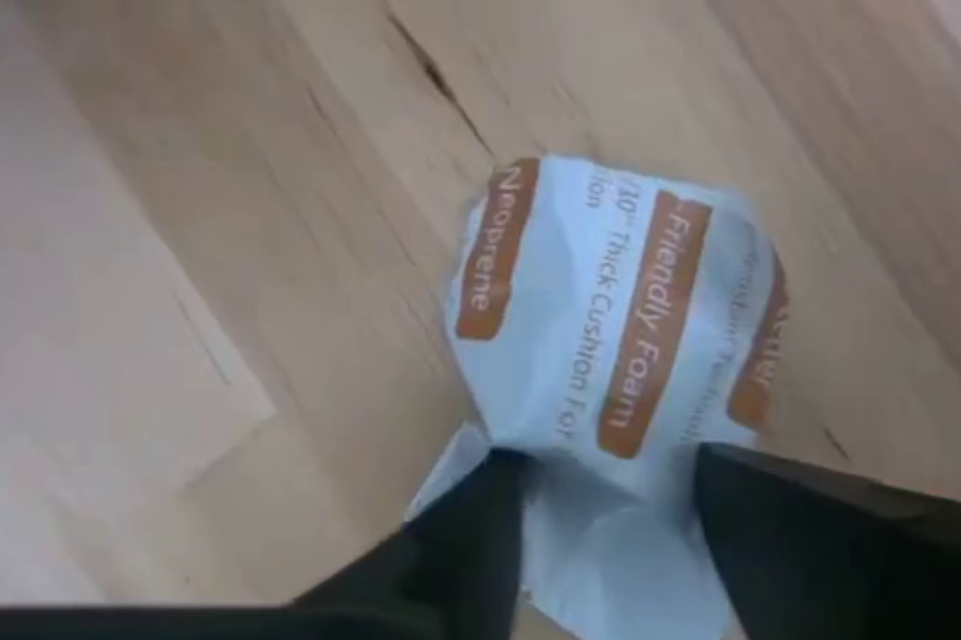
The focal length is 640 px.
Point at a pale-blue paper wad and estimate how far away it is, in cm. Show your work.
Location: (606, 336)
Edge pixels: (559, 625), (638, 173)
Apparent size = sqrt((638 - 559)**2 + (625 - 173)**2) = 459 px
Physical size ~ 6.9 cm
Distance from the camera = focal length * physical size / apparent size = 640 * 6.9 / 459 = 9.6 cm
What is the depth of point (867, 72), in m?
0.094
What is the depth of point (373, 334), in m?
0.105
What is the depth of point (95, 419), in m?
0.112
